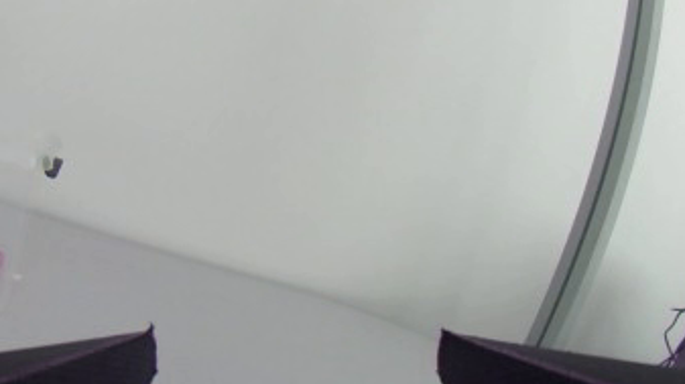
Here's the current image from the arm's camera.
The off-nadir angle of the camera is 85°.
